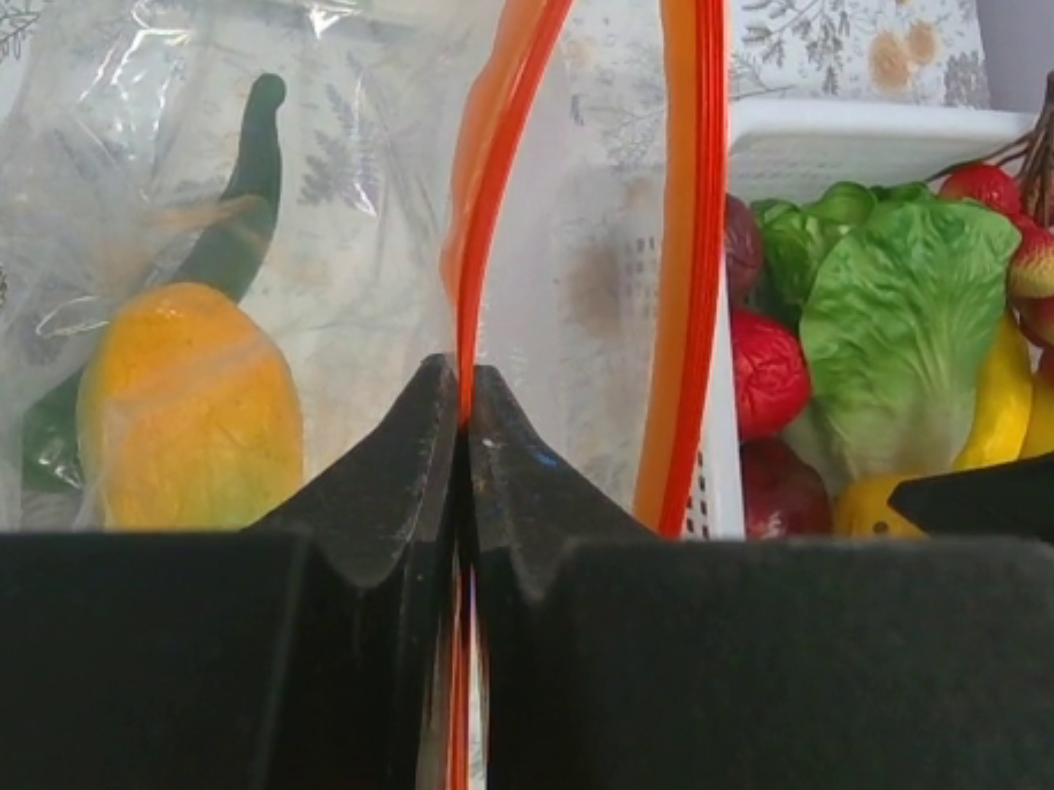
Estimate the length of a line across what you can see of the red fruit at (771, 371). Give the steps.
Real size ≈ 5.5 cm
Edge pixels: (768, 318), (775, 435)
Size in the image = sqrt((775 - 768)^2 + (435 - 318)^2) = 117 px
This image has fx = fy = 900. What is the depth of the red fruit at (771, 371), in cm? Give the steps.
Depth = focal length * real size / size in the image = 900 * 5.5 / 117 = 42.3 cm
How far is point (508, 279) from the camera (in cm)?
42.6
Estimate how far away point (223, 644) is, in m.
0.03
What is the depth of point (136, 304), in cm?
25.7
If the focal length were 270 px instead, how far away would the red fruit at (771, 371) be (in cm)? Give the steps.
Depth = focal length * real size / size in the image = 270 * 5.5 / 117 = 12.7 cm
